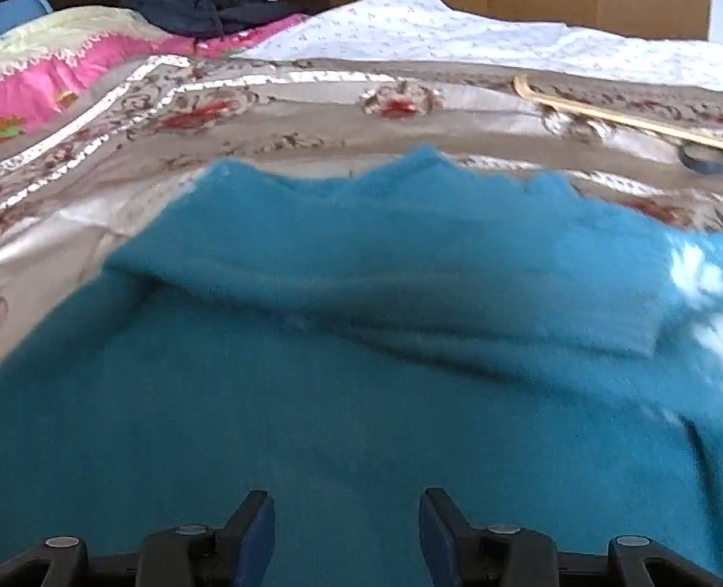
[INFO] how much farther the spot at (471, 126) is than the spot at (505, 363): 35 centimetres
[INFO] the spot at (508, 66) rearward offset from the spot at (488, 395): 53 centimetres
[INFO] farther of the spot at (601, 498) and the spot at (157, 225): The spot at (157, 225)
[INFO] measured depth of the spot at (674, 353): 26 centimetres
